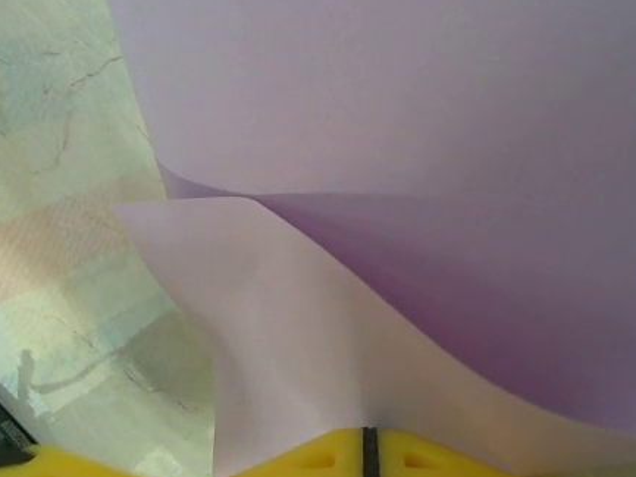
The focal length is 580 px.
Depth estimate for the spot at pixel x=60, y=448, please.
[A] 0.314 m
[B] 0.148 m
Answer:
[A]
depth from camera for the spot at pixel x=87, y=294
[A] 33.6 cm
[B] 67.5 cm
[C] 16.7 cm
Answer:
[C]
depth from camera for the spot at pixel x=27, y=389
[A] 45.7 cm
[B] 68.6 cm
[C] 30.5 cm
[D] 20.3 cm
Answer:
[C]
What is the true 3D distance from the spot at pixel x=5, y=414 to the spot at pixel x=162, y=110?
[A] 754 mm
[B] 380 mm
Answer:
[B]
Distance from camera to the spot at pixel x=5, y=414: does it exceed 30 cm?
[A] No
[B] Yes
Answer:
[B]
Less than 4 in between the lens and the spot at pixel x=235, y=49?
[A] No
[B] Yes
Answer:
[B]
